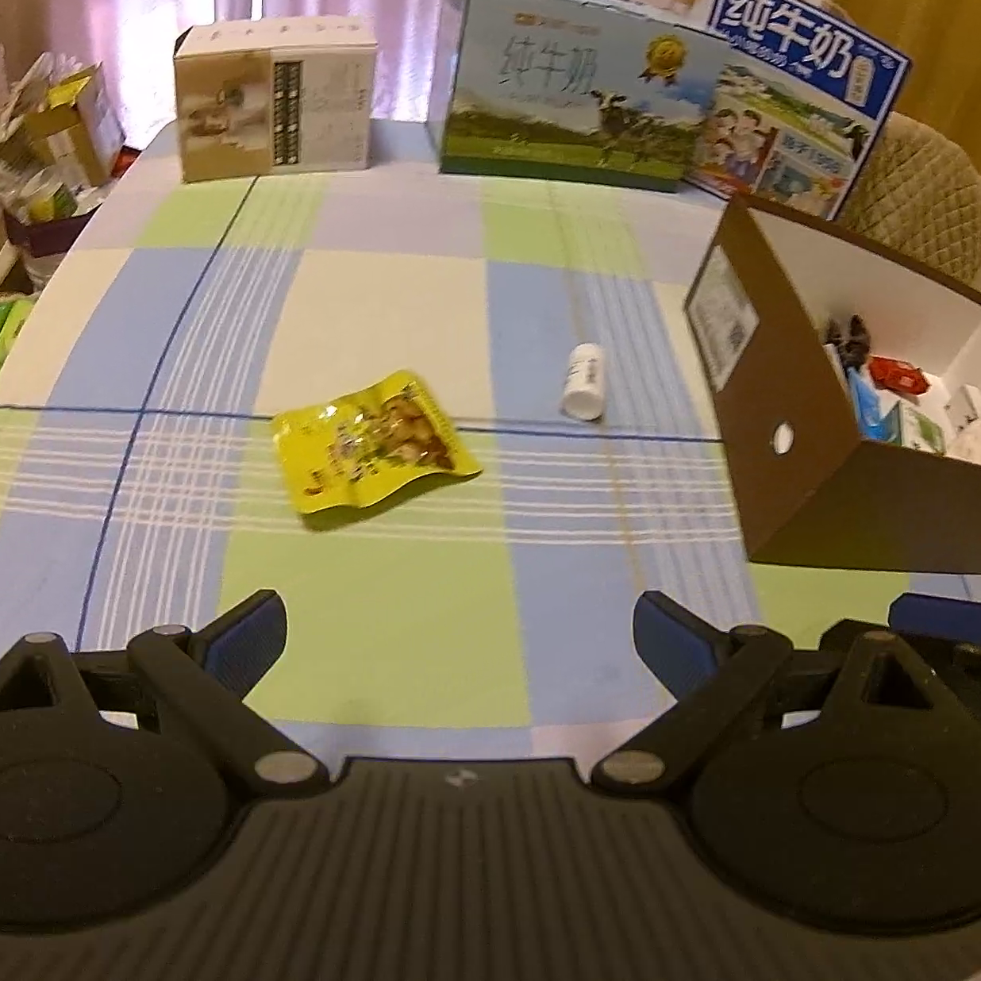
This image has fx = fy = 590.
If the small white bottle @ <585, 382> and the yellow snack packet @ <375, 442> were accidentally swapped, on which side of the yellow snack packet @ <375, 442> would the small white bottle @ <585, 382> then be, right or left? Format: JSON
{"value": "left"}
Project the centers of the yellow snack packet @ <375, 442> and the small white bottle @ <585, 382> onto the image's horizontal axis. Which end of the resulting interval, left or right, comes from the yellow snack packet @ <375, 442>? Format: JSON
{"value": "left"}
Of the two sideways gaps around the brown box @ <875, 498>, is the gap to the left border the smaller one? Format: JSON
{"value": "no"}
